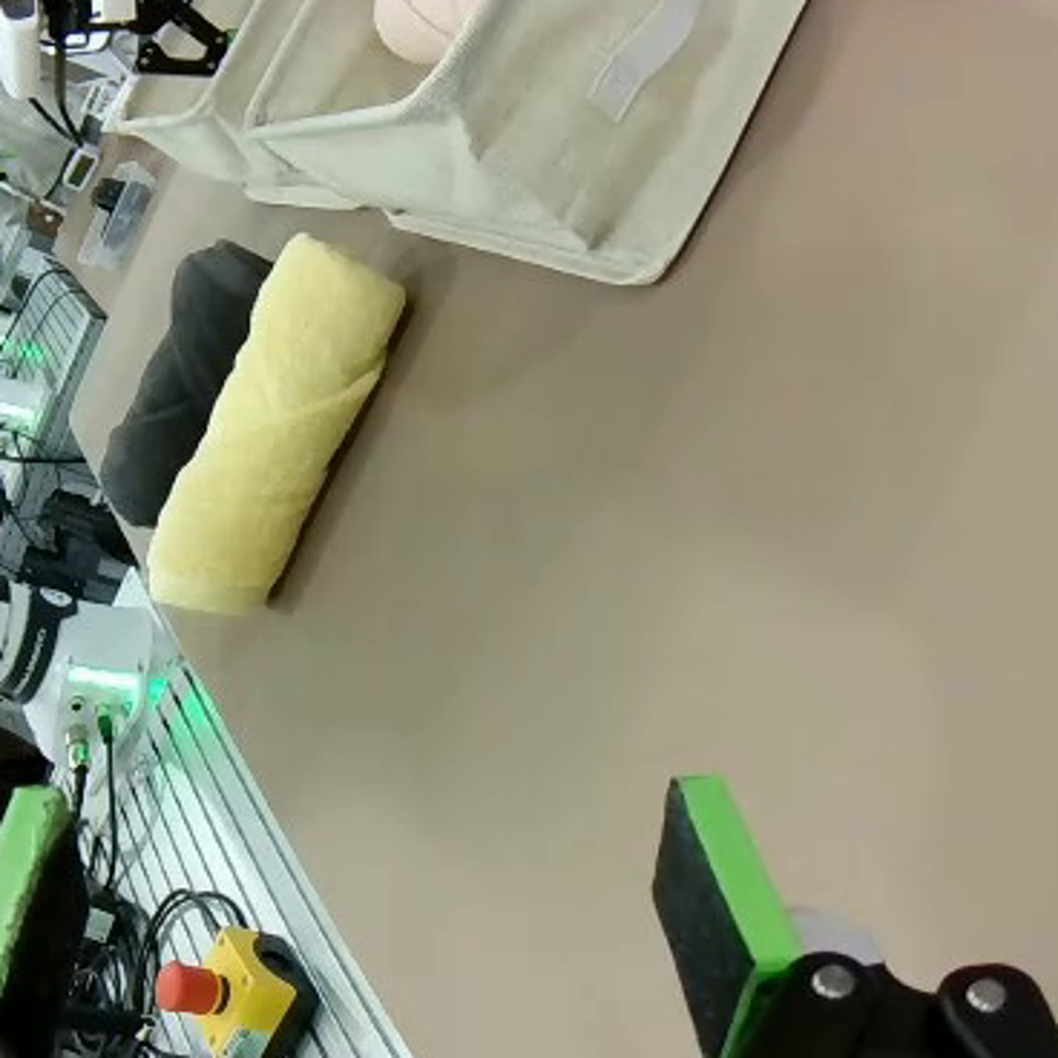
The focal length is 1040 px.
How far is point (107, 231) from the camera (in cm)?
217.5
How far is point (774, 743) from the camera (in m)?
0.310
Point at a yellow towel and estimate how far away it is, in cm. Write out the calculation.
Pixel: (309, 366)
Opposite edges: (196, 608), (352, 262)
Size in pixels = sqrt((352 - 196)^2 + (608 - 262)^2) = 380 px
Actual size ≈ 21.1 cm
Distance from the camera = focal length * actual size / size in pixels = 1040 * 21.1 / 380 = 57.7 cm
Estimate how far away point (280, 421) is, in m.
0.562
